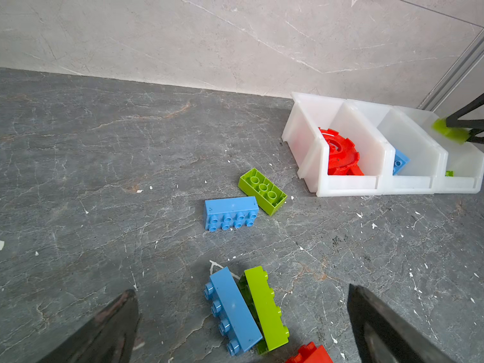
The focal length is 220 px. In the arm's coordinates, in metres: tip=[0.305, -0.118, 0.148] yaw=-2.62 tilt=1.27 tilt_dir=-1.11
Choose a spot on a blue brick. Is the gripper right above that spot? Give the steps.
Blue brick: at (236, 325)
Spot straight below the gripper: (213, 362)
Error right in the image ≈ 0.014 m
Error up in the image ≈ 0.020 m
Image right, in the arm's axes = (cos(yaw), sin(yaw)) = (cos(-2.62), sin(-2.62)) = (-0.867, -0.498)
Image up, in the arm's axes = (-sin(yaw), cos(yaw)) = (0.498, -0.867)
Move = error right × image right + error up × image up = 0.014 × (-0.867, -0.498) + 0.020 × (0.498, -0.867) = (-0.002, -0.024) m
New position = tip + move = (0.305, -0.118) + (-0.002, -0.024) = (0.303, -0.142) m
Distance to move = √((-0.002)² + (-0.024)²) = 0.024 m
Lined up (within 0.02 m)? 0.024 ≥ 0.02, so no
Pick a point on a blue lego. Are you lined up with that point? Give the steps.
Blue lego: at (230, 212)
Spot straight below the gripper: (213, 362)
Error right in the image ≈ 0.003 m
Error up in the image ≈ 0.125 m
Image right, in the arm's axes = (cos(yaw), sin(yaw)) = (cos(-2.62), sin(-2.62)) = (-0.867, -0.498)
Image up, in the arm's axes = (-sin(yaw), cos(yaw)) = (0.498, -0.867)
Move = error right × image right + error up × image up = 0.003 × (-0.867, -0.498) + 0.125 × (0.498, -0.867) = (0.060, -0.110) m
New position = tip + move = (0.305, -0.118) + (0.060, -0.110) = (0.365, -0.228) m
Distance to move = √(0.060² + (-0.110)²) = 0.125 m
Lined up (within 0.02 m)? 0.125 ≥ 0.02, so no
